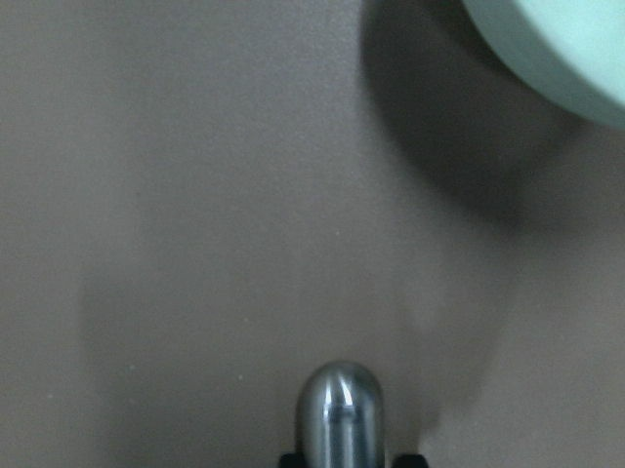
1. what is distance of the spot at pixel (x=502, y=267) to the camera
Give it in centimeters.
Approximately 14.9 centimeters.
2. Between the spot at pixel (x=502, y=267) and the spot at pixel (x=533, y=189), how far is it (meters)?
Approximately 0.027 meters.
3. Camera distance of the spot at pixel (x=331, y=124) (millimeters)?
Approximately 143 millimeters.
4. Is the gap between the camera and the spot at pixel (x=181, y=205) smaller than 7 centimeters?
No.
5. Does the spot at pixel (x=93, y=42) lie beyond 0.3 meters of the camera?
No.
